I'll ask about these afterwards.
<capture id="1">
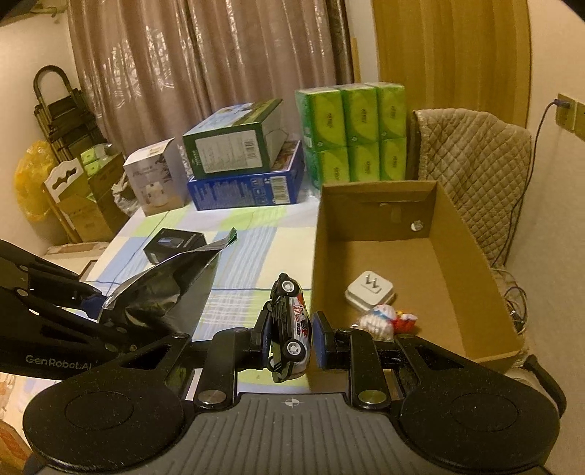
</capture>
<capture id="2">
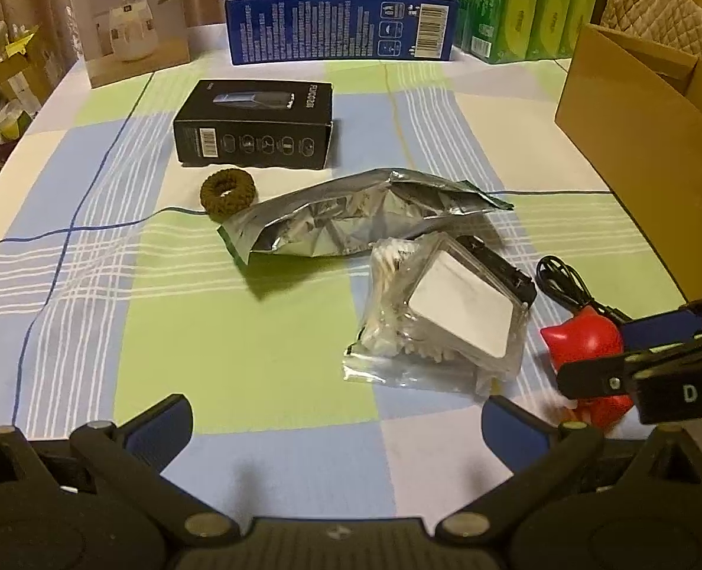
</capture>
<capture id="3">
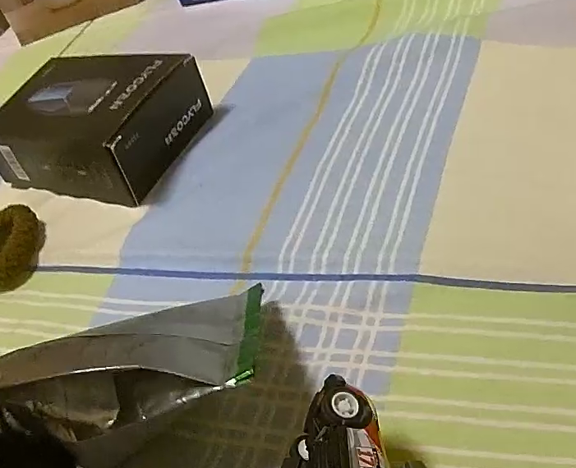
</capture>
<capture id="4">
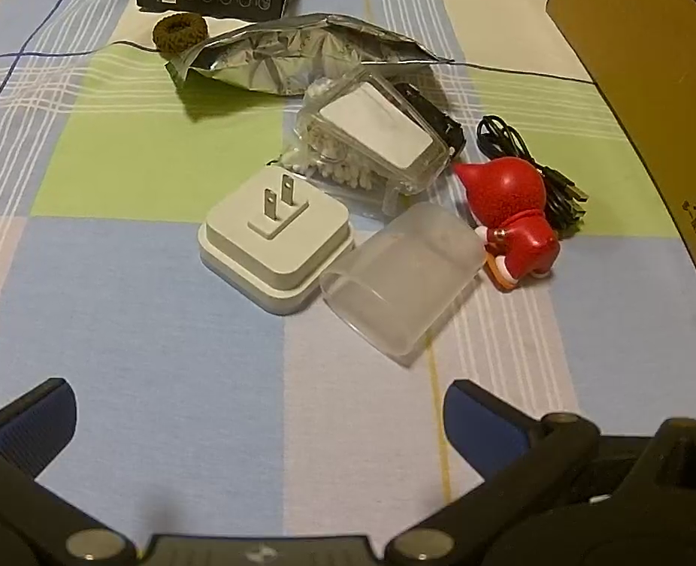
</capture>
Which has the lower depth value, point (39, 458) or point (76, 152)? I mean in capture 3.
point (39, 458)
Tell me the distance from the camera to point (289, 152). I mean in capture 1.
roughly 27.4 inches
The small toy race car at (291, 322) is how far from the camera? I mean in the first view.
roughly 5.2 inches
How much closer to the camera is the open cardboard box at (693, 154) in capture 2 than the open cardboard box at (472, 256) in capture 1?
1.9 inches
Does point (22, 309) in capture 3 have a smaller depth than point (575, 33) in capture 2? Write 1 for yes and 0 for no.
1
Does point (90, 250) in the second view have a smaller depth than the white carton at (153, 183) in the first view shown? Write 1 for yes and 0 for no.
1
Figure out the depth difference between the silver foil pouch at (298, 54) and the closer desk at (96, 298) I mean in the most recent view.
roughly 3.3 inches
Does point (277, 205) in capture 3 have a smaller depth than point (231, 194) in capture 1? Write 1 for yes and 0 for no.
1
